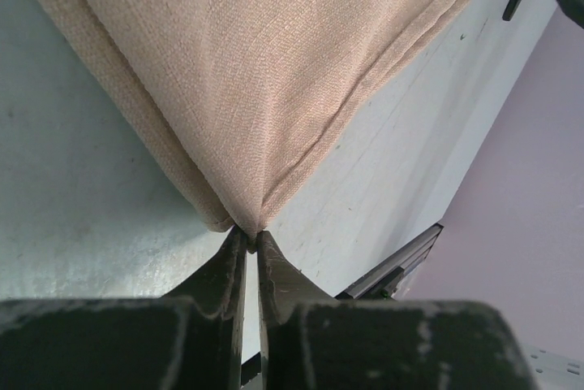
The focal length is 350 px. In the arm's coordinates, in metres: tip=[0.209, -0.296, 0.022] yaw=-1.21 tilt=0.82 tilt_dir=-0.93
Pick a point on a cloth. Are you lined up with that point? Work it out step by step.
Cloth: pixel (238, 79)
Where the gripper would land, going straight down: (227, 220)
Offset right in the picture ≈ 0.004 m
Offset up in the picture ≈ 0.066 m
Picture right, in the arm's axes = (cos(yaw), sin(yaw)) = (cos(-1.21), sin(-1.21)) = (0.353, -0.936)
Picture up, in the arm's axes = (-sin(yaw), cos(yaw)) = (0.936, 0.353)
Move = offset right × picture right + offset up × picture up = 0.004 × (0.353, -0.936) + 0.066 × (0.936, 0.353) = (0.063, 0.020) m
Goal = tip + move = (0.209, -0.296) + (0.063, 0.020) = (0.272, -0.276) m
Distance to move = √(0.063² + 0.020²) = 0.066 m
Lined up (within 0.02 m)? 0.066 ≥ 0.02, so no
